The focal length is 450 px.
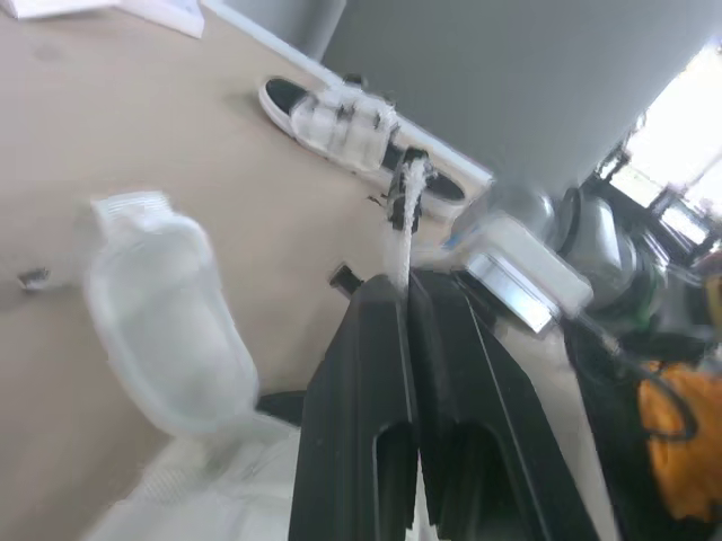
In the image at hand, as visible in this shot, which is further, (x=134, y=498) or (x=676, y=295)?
(x=676, y=295)

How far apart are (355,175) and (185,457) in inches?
14.85

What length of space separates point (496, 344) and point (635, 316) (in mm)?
334

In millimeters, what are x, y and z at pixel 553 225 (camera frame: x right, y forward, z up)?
(114, 269, 25)

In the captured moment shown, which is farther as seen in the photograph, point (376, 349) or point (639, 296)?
point (639, 296)

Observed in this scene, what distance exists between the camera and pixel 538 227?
247 millimetres

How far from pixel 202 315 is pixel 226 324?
0.012m

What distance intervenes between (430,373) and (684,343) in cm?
37.9

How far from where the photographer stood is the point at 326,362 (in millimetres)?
66

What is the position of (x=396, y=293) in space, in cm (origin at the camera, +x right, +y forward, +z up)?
(0.6, 8.0, -0.5)

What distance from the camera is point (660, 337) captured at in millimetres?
353

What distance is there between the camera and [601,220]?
28.9cm

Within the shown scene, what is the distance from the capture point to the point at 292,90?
19.77 inches

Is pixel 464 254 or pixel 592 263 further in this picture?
pixel 592 263

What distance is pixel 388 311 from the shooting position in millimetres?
72

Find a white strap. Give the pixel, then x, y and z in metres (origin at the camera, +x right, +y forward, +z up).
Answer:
(407, 233), at (0.009, 0.088, 0.007)

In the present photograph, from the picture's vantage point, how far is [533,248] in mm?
203

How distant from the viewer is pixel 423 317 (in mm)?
73
